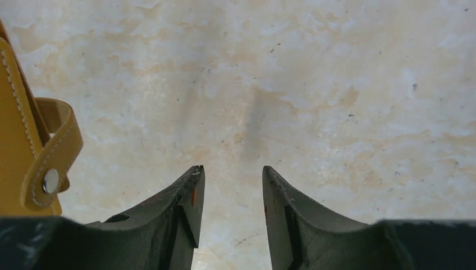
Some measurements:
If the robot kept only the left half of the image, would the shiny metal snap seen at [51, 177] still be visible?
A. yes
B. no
A.
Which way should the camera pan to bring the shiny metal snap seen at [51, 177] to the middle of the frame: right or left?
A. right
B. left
B.
